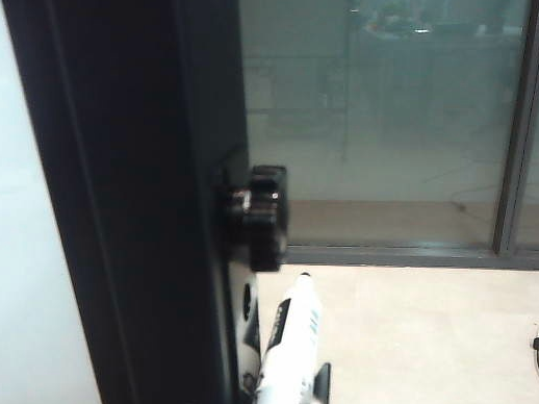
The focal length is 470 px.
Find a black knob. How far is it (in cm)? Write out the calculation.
Location: (259, 207)
Endpoints: (258, 166), (258, 271)
Size in pixels = 271 - 166 = 105 px
True size: about 2.2 cm
Distance from the camera = focal length * true size / size in pixels = 470 * 2.2 / 105 = 9.8 cm
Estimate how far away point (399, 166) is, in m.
1.73
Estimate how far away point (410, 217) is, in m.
1.81
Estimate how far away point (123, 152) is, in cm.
8.0
